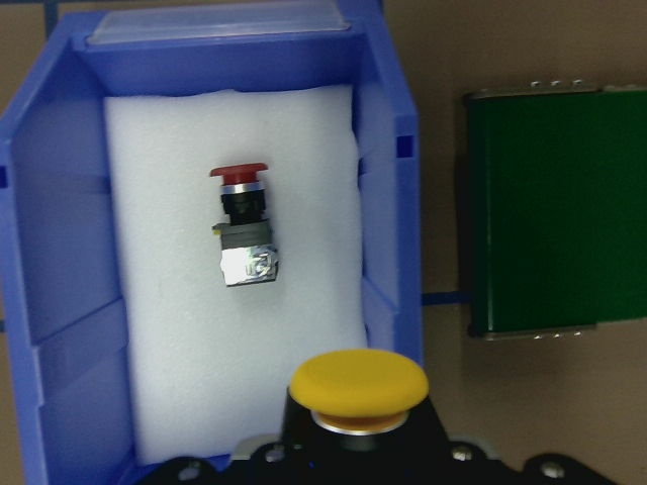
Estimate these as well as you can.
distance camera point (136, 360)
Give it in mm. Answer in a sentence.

It's about 316 mm away.

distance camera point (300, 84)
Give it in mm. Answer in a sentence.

It's about 307 mm away.

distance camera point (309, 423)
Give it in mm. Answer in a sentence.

It's about 126 mm away.

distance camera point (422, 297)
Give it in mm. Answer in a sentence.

It's about 365 mm away.

